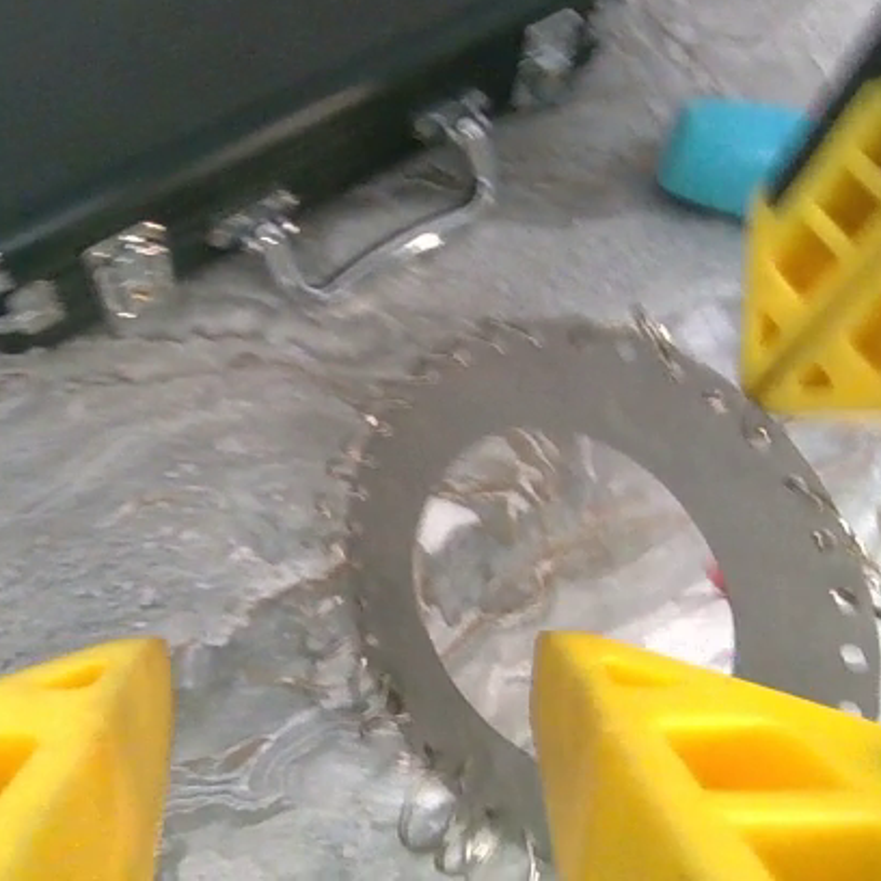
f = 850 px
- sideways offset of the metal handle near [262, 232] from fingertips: left 1.2 inches
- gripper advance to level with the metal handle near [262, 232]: 9.0 inches
